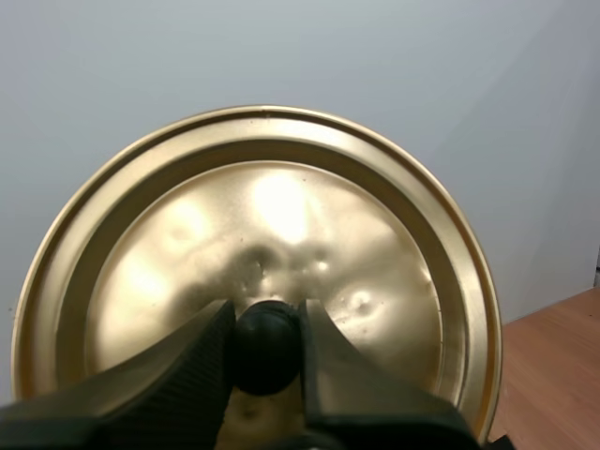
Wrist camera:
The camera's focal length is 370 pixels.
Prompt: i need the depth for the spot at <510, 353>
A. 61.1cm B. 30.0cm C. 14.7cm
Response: A.

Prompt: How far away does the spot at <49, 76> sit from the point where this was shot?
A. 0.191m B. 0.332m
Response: B.

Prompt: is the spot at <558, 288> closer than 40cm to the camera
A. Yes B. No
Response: B.

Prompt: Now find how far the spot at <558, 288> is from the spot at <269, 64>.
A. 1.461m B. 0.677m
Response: B.

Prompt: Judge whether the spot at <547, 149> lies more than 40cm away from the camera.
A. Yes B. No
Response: A.

